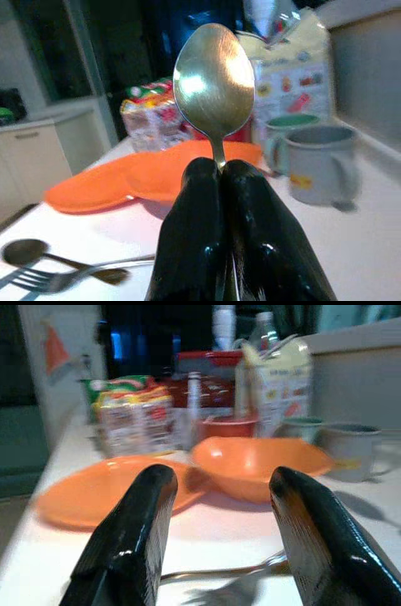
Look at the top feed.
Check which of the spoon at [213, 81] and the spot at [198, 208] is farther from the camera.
Farther: the spoon at [213, 81]
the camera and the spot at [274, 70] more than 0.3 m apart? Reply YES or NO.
YES
